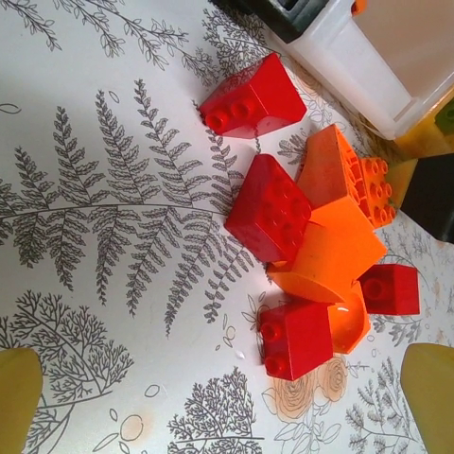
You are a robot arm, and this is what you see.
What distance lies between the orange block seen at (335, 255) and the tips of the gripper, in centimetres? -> about 11.1 cm
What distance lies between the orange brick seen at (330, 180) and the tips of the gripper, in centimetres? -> about 13.2 cm
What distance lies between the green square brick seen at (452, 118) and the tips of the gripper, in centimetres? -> about 30.3 cm
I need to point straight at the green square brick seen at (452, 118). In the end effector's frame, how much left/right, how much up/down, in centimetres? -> right 19.0 cm / up 2.2 cm
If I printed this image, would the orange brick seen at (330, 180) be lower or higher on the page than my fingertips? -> higher
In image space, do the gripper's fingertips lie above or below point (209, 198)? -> below
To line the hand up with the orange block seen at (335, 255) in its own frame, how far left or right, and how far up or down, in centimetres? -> right 5.8 cm / down 2.2 cm
